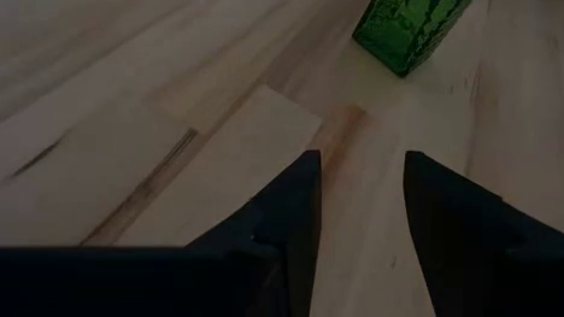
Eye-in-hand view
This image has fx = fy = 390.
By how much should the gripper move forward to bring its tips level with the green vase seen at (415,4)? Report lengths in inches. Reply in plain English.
The fingertips would draw level with the green vase seen at (415,4) after a forward move of 6.7 in.
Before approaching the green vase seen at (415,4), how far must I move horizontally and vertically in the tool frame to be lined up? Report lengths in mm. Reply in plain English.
The alignment correction needed for the green vase seen at (415,4) in the tool frame is 45 mm to the right and 29 mm up.
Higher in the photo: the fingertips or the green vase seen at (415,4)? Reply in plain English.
In the photo, the green vase seen at (415,4) appears higher than the fingertips.
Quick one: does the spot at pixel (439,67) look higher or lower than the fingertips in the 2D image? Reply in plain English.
The spot at pixel (439,67) is higher in the 2D image.
